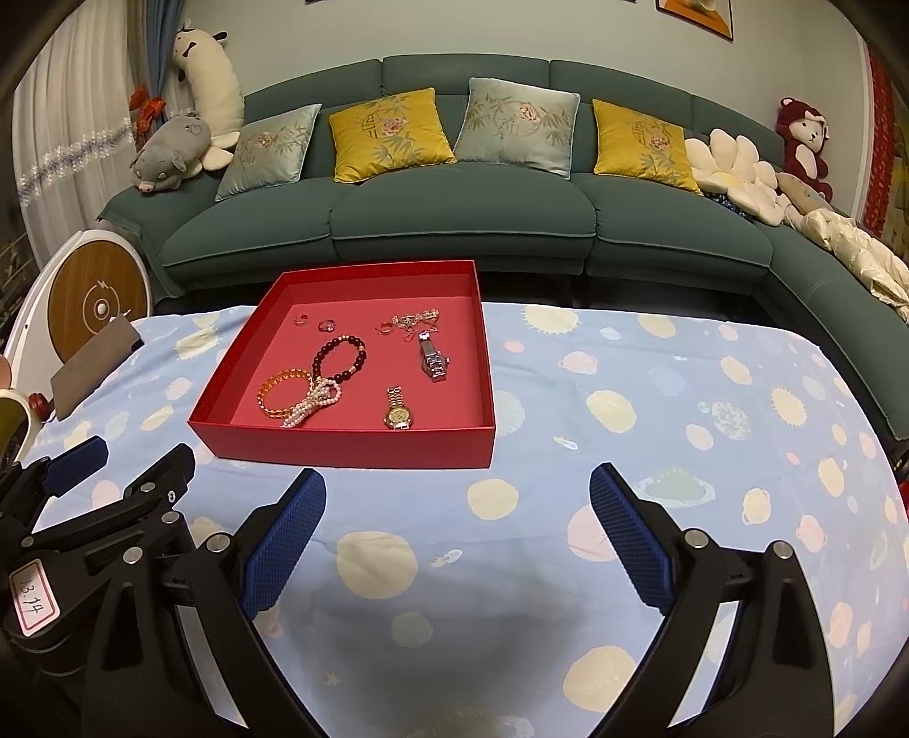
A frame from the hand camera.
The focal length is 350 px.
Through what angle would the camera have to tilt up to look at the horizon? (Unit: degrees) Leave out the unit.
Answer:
43
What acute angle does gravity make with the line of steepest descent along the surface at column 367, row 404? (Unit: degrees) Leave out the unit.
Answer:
88
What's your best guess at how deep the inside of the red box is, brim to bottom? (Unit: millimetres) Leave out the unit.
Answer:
46
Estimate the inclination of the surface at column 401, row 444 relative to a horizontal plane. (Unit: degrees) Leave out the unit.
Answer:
90
